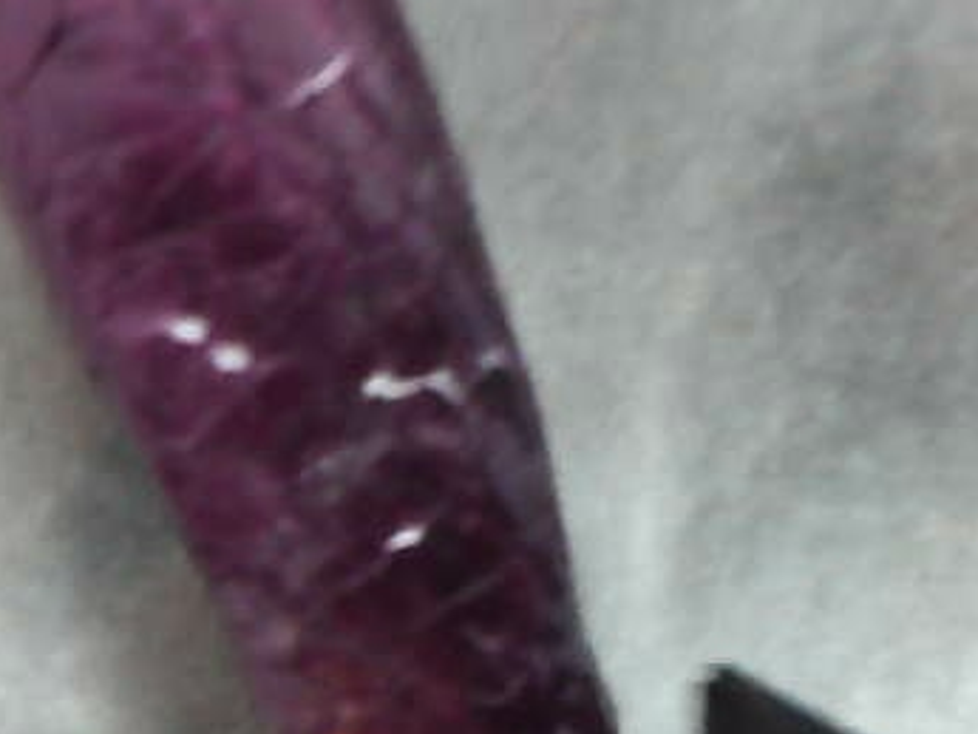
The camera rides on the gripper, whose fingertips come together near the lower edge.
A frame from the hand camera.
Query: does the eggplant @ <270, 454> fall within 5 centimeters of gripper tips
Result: Yep.
